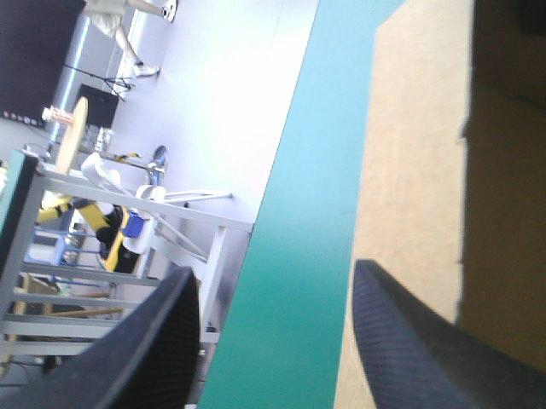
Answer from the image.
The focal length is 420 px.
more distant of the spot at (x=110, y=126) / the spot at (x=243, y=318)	the spot at (x=110, y=126)
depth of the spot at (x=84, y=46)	451.5 cm
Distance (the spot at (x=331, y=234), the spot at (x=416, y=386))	47.0 cm
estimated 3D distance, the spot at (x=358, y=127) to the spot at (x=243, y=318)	34.2 cm
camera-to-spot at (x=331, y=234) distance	54.0 cm
